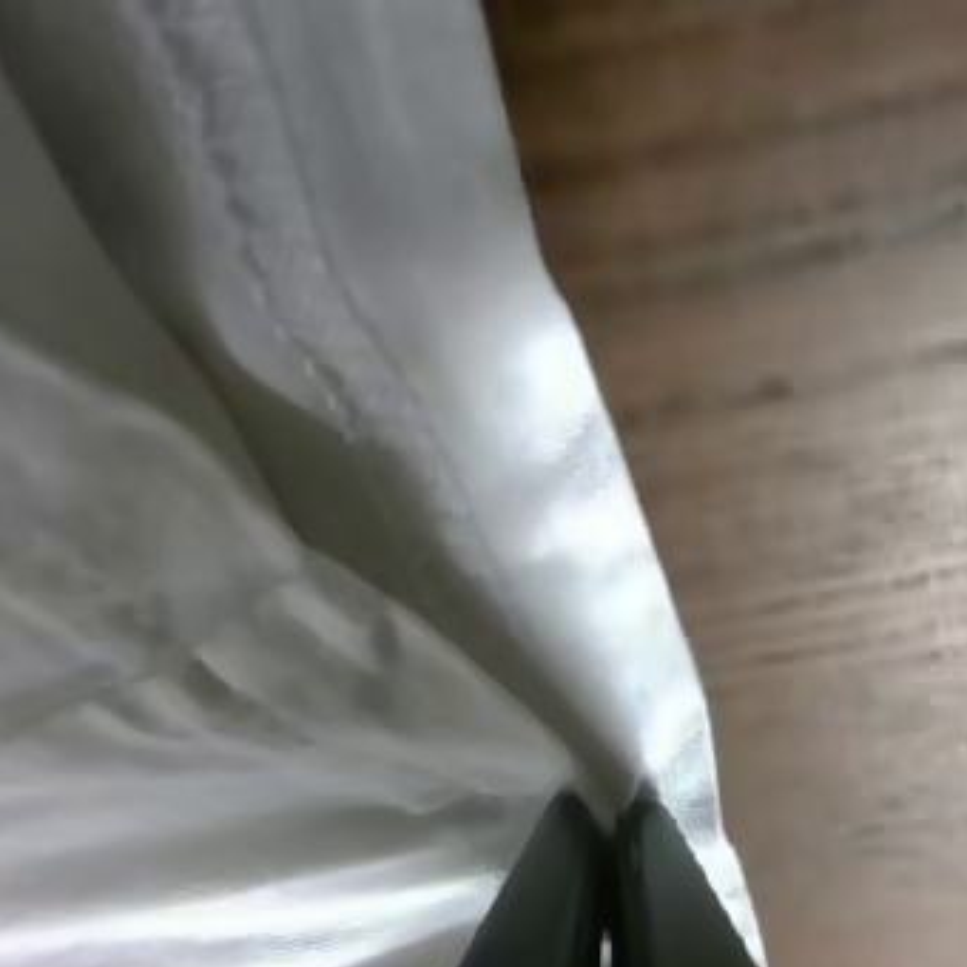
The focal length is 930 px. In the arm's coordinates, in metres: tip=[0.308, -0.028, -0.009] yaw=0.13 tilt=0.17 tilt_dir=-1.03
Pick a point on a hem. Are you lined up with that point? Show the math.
Hem: at (413, 428)
Going straight down, the gripper lands at: (599, 821)
Offset right in the picture ≈ -0.014 m
Offset up in the picture ≈ 0.047 m
Picture right, in the arm's axes = (cos(yaw), sin(yaw)) = (cos(0.13), sin(0.13)) = (0.992, 0.130)
Picture up, in the arm's axes = (-sin(yaw), cos(yaw)) = (-0.130, 0.992)
Move = offset right × picture right + offset up × picture up = -0.014 × (0.992, 0.130) + 0.047 × (-0.130, 0.992) = (-0.020, 0.045) m
Goal = tip + move = (0.308, -0.028) + (-0.020, 0.045) = (0.288, 0.017) m
Length of the move = √((-0.020)² + 0.045²) = 0.049 m
Lined up (within 0.02 m)? 0.049 ≥ 0.02, so no
